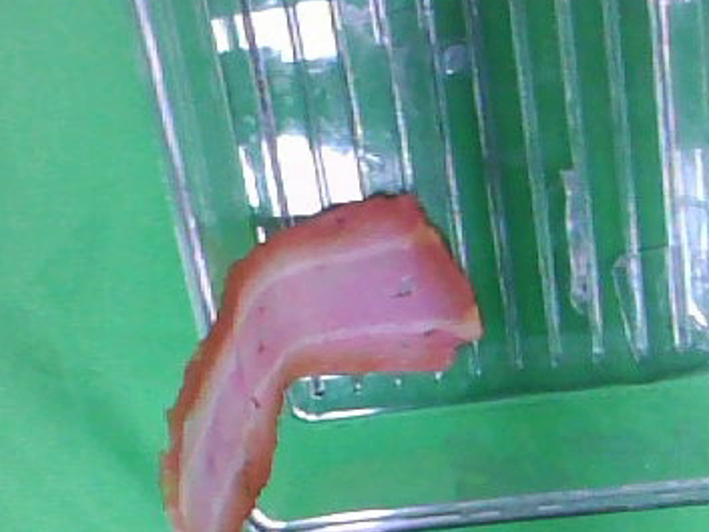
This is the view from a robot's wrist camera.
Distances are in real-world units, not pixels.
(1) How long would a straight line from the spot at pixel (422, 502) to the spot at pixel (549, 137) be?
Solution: 9.6 cm
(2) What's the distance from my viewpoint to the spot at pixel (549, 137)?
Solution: 25.1 cm
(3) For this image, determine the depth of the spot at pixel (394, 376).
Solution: 27.2 cm
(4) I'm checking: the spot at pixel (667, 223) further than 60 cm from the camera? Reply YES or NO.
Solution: NO
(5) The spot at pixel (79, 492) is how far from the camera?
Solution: 28.7 cm
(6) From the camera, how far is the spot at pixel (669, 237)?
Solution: 25.8 cm
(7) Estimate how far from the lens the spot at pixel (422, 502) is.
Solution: 23.6 cm
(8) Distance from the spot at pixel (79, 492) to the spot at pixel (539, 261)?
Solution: 14.7 cm
